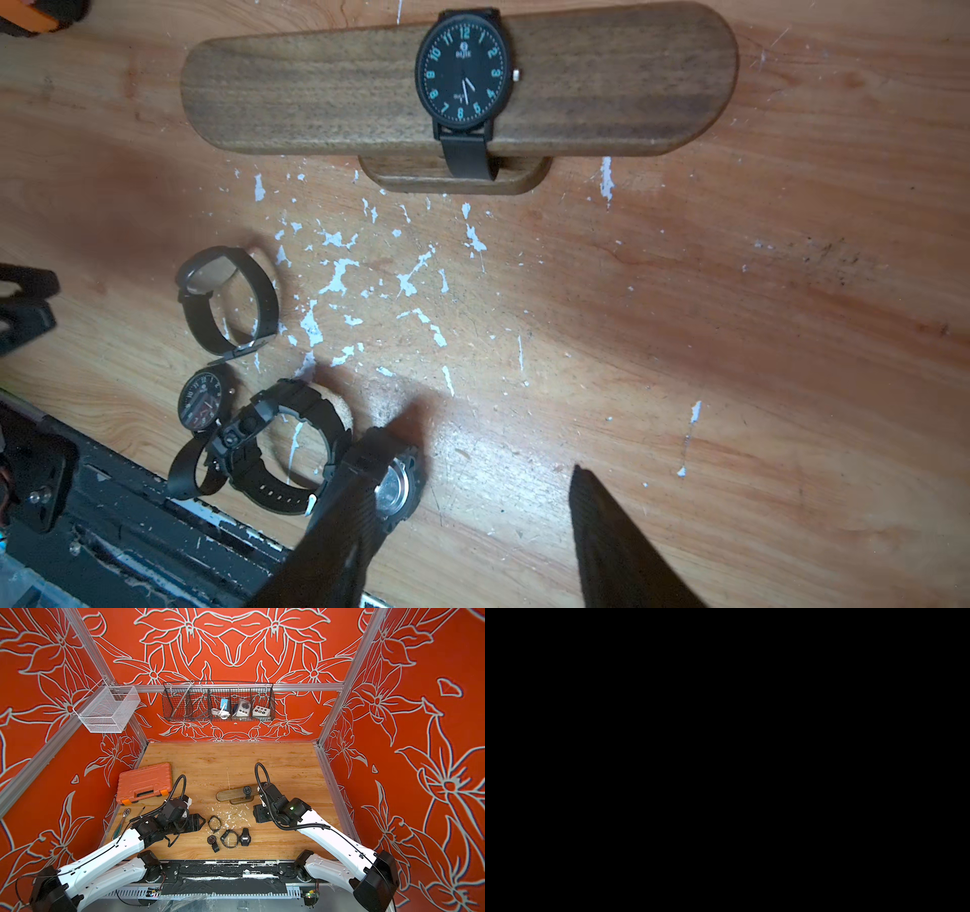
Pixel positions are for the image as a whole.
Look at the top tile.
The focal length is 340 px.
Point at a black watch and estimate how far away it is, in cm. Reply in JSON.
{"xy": [465, 74], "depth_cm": 13.5}
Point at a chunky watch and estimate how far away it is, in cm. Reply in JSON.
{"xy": [395, 490], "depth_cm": 20.5}
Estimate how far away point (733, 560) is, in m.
0.188
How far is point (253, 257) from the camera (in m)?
0.261
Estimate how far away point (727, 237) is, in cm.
19.5
